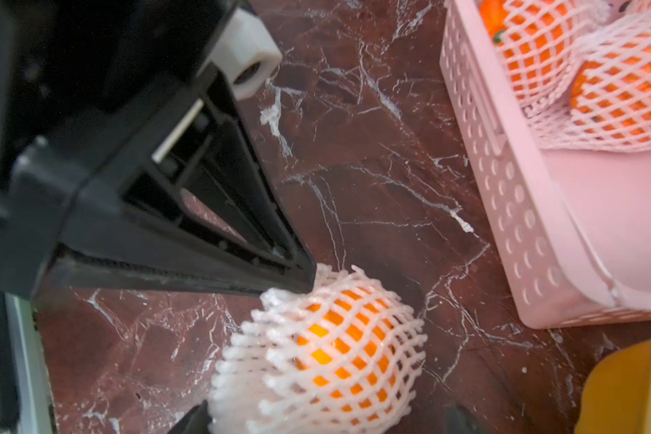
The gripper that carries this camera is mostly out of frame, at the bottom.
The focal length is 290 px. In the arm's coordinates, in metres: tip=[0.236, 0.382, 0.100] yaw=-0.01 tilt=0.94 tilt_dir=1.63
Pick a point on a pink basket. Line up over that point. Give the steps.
Pink basket: pixel (621, 232)
Spot straight below the gripper: (328, 420)
Error right in the image ≈ 0.188 m
Error up in the image ≈ 0.103 m
Image right, in the arm's axes = (cos(yaw), sin(yaw)) = (cos(-0.01), sin(-0.01)) = (1.000, -0.010)
Image up, in the arm's axes = (-sin(yaw), cos(yaw)) = (0.010, 1.000)
Move = error right × image right + error up × image up = 0.188 × (1.000, -0.010) + 0.103 × (0.010, 1.000) = (0.189, 0.101) m
Goal = tip + move = (0.236, 0.382) + (0.189, 0.101) = (0.425, 0.483) m
Length of the move = √(0.189² + 0.101²) = 0.214 m
Lined up before the move (within 0.02 m)? 0.214 ≥ 0.02, so no
